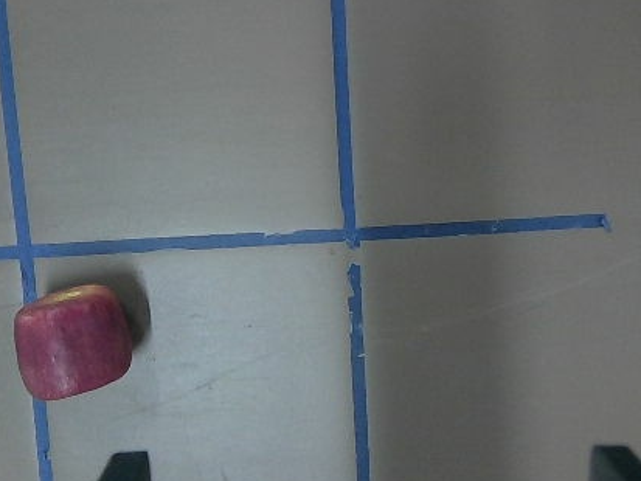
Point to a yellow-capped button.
I can't find the yellow-capped button in this picture.
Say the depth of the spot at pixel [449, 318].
About 53.4cm.
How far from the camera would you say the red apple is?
About 47.0cm.
